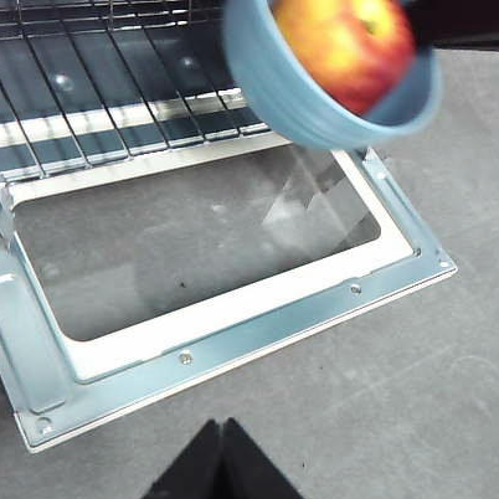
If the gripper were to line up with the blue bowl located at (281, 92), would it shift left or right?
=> right
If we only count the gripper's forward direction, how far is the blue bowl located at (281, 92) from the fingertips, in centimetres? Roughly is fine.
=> 18 cm
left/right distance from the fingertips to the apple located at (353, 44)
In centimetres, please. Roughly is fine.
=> 6 cm to the right
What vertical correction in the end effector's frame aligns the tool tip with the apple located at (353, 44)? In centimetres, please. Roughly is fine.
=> 9 cm up
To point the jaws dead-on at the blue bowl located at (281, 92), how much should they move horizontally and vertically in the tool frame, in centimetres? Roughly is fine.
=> 3 cm to the right and 7 cm up
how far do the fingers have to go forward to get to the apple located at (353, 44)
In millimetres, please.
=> 195 mm
